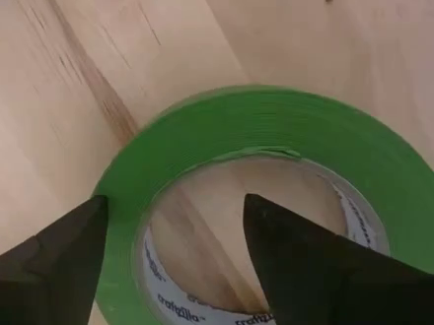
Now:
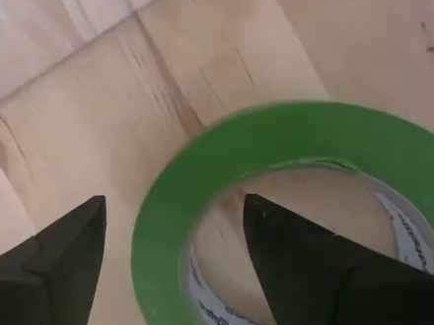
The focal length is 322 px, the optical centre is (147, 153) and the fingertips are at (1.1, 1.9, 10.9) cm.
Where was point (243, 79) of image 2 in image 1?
[148, 38]
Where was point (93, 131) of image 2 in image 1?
[2, 100]
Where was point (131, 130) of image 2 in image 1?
[41, 98]
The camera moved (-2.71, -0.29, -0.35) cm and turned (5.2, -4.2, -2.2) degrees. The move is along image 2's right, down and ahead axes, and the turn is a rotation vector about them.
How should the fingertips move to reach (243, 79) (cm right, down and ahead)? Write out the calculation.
In image 1: (148, 38)
Lens distortion: small
With the camera's turn undone = (148, 38) rotated by (-5.2, 4.2, 2.2) degrees = (175, 70)
Shift in x = 175 − 243 = -68 px
Pixels from centre = 175 − 147 = 28 px
Depth = (focal length × move right − pixels from centre × move ahead) / shift = (322 × (-2.71) − 28 × (-0.35)) / (-68) = (-872.62 − (-9.8)) / (-68) = -862.82 / (-68) = 12.7 cm
Right of the camera = (x − centre x) × depth / focal length = (243 − 147) × 12.7 / 322 = 3.8 cm
Down from the camera = (y − centre y) × depth / focal length = (79 − 153) × 12.7 / 322 = -2.9 cm
From the fingertips = (right, down, depth) − fingertips = (3.8, -2.9, 12.7) − (1.1, 1.9, 10.9) = (2.7, -4.8, 1.8) cm
Is that point where the fingertips would close? no
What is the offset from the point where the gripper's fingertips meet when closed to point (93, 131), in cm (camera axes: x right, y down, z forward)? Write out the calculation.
In image 1: (2, 100)
Lens distortion: small
With the camera's turn undone = (2, 100) rotated by (-5.2, 4.2, 2.2) degrees = (32, 126)
Shift in x = 32 − 93 = -61 px
Pixels from centre = 32 − 147 = -115 px
Depth = (focal length × move right − pixels from centre × move ahead) / shift = (322 × (-2.71) − (-115) × (-0.35)) / (-61) = (-872.62 − 40.25) / (-61) = -912.87 / (-61) = 15.0 cm
Right of the camera = (x − centre x) × depth / focal length = (93 − 147) × 15.0 / 322 = -2.5 cm
Down from the camera = (y − centre y) × depth / focal length = (131 − 153) × 15.0 / 322 = -1.0 cm
From the fingertips = (right, down, depth) − fingertips = (-2.5, -1.0, 15.0) − (1.1, 1.9, 10.9) = (-3.6, -2.9, 4.1) cm
Is that point where the fingertips would close? no
